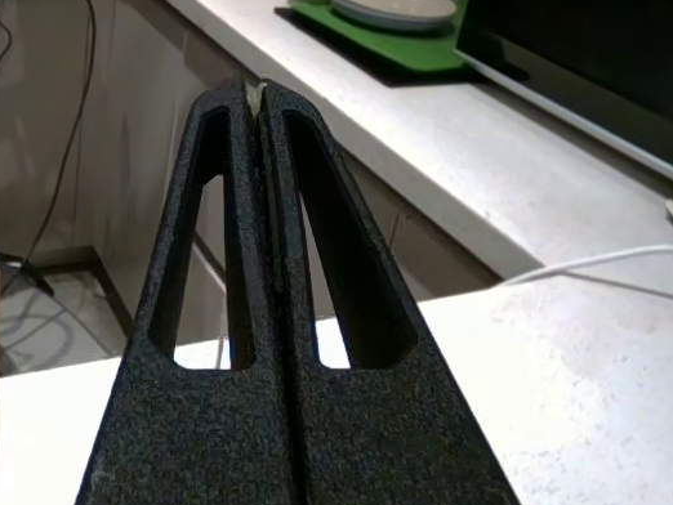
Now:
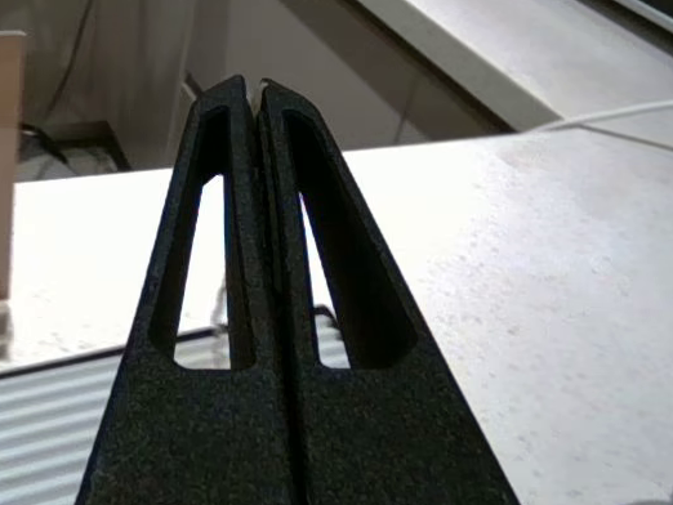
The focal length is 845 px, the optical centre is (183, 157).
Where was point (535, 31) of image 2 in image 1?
[511, 168]
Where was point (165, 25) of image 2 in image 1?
[147, 152]
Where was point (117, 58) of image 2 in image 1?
[101, 183]
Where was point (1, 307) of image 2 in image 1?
out of view
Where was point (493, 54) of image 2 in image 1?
[470, 197]
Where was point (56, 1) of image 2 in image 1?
[38, 130]
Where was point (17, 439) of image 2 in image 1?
out of view
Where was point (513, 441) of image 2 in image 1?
out of view
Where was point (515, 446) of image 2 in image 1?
out of view
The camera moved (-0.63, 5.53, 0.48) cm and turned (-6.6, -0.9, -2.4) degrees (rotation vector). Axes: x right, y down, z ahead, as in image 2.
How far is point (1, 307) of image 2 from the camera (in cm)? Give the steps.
Same point in image 1: out of view, so can't triangulate
Estimated depth ~ 42.5 cm
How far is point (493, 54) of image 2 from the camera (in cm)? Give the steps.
Same point in image 1: (470, 197)
Lens distortion: small
With the camera's turn undone = (470, 197) rotated by (6.6, 0.9, 2.4) degrees = (485, 112)
Parallax in y = 112 - 54 = 58 px
Pixels from centre = 112 - 157 = -45 px
Depth = (focal length * move down - pixels from centre * move ahead) / parallax = (845 * 5.53 - (-45) * 0.48) / 58 = (4672.85 - (-21.6)) / 58 = 4694.45 / 58 = 80.9 cm
